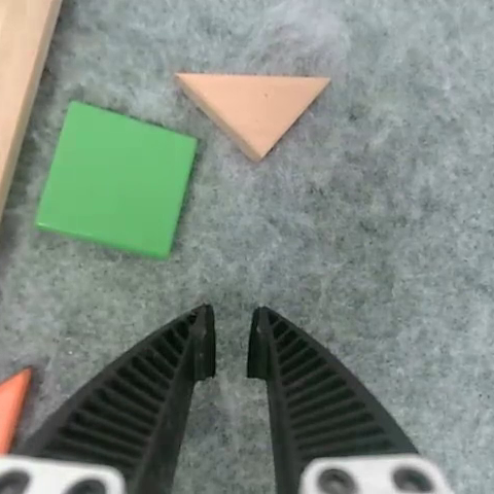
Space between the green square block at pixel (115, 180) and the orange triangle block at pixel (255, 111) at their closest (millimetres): 9
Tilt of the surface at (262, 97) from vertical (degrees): 90
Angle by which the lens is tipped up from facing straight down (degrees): 15
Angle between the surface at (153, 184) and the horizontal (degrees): 1
